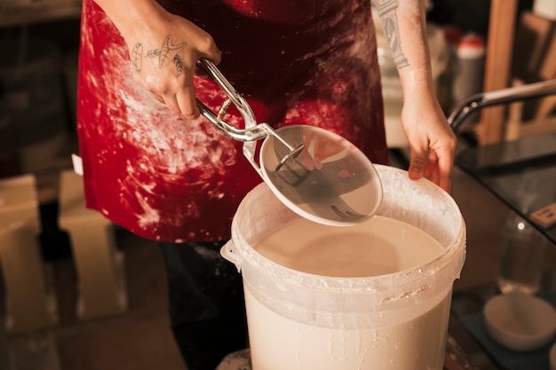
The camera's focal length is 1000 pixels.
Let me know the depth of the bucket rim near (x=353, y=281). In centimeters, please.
Roughly 127.1 centimeters.
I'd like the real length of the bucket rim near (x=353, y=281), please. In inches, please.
My estimate is 11.6 inches.
